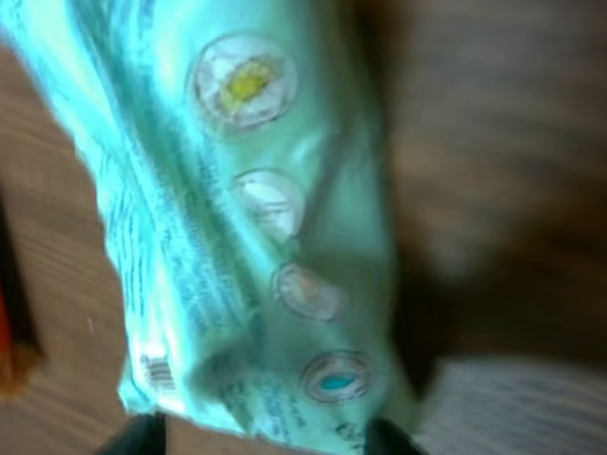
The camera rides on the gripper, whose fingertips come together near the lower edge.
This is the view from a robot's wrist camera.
horizontal and vertical TCP correction for the green packet near (239,217) (millimeters; positive means right and up): (-4, +44)
forward end effector travel left to the green packet near (239,217) (millimeters): 5
